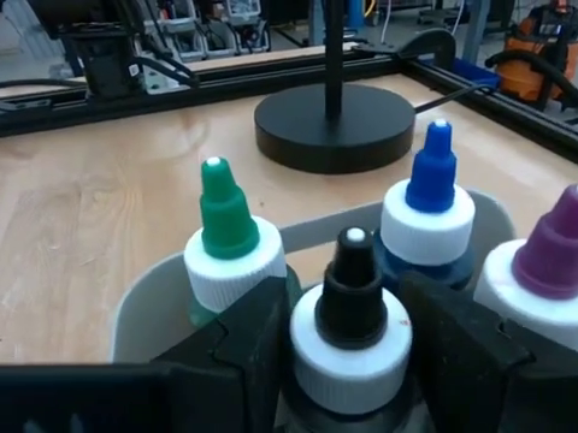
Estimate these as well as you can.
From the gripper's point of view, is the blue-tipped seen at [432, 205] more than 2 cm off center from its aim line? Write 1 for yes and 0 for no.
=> 1
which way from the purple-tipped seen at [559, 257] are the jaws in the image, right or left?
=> Left.
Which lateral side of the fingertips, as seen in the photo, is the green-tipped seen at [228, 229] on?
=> Left.
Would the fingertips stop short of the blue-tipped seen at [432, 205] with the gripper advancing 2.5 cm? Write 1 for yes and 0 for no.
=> 0
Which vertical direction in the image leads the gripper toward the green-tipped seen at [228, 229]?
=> Up.
